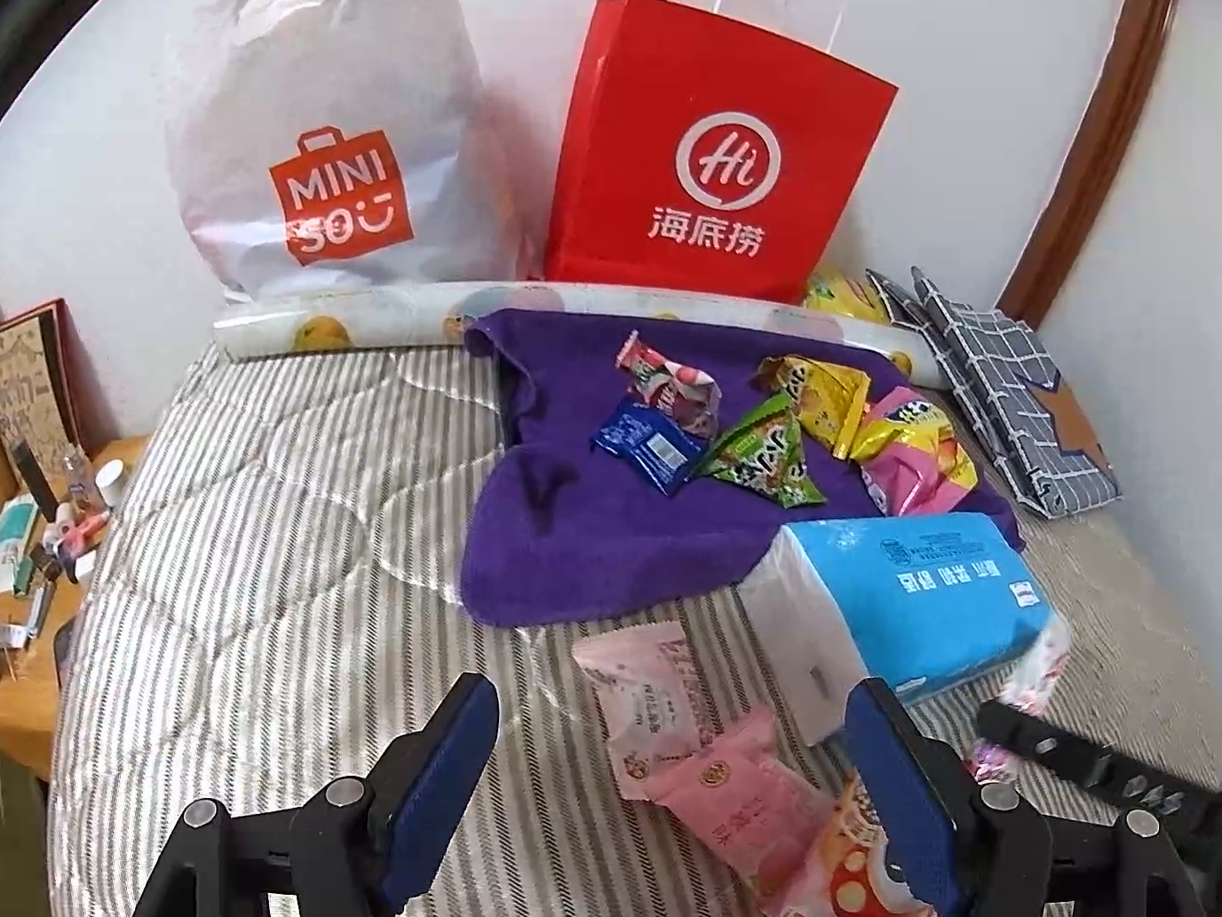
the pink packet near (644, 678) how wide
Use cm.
About 4.0 centimetres.

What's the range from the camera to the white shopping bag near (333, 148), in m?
About 0.221 metres.

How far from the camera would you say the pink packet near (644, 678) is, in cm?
About 20.6 centimetres.

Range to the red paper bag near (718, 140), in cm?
About 32.9 centimetres.

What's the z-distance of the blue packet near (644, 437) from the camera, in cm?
About 29.8 centimetres.

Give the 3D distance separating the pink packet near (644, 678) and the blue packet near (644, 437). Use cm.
About 14.4 centimetres.

